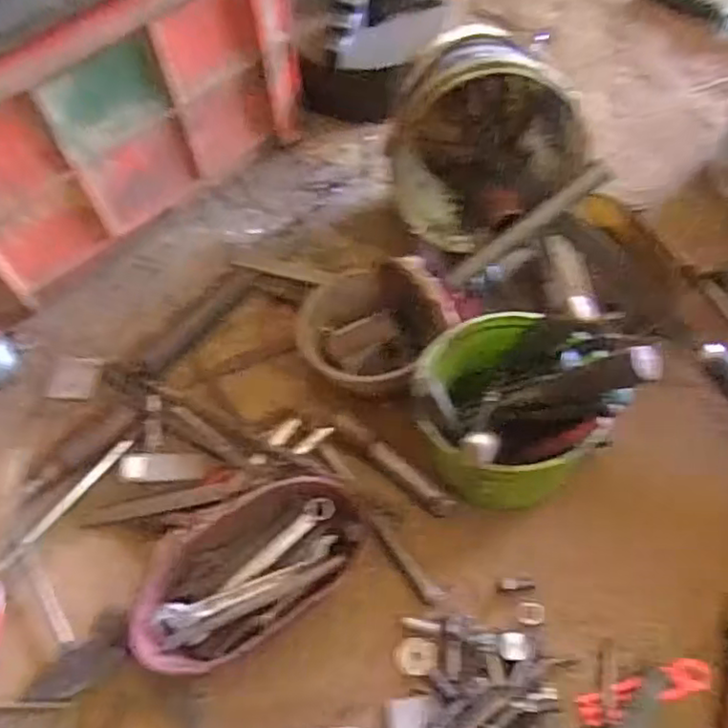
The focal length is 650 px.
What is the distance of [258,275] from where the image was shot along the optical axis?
767 millimetres

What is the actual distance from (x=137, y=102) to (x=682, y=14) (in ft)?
2.540

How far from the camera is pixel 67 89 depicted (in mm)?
622

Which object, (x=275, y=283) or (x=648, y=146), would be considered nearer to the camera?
(x=275, y=283)

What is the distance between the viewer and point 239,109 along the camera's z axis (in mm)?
787

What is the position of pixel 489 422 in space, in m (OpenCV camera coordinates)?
(0.113, 0.053, 0.581)

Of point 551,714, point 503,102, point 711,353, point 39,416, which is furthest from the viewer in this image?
point 503,102

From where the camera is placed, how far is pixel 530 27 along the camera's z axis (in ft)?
3.176

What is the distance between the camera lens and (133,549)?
62.2 centimetres

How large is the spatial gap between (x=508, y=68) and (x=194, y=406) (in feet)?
1.504

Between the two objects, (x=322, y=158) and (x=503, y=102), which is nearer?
(x=503, y=102)

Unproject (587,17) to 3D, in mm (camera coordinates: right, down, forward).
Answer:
(328, -508, 953)

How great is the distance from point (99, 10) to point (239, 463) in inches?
17.41

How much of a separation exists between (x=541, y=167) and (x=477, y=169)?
0.244 feet

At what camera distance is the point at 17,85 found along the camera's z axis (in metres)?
0.577

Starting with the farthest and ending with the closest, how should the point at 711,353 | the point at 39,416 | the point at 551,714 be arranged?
the point at 39,416, the point at 711,353, the point at 551,714

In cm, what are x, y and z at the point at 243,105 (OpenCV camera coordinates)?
(-14.7, -31.3, 78.7)

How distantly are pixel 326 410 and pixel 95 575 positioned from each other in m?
0.268

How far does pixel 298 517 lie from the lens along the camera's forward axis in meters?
0.599

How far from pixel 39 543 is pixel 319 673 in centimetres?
29.1

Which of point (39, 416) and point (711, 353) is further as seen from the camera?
point (39, 416)

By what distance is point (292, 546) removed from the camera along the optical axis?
0.588 m

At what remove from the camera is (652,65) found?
88.8 centimetres
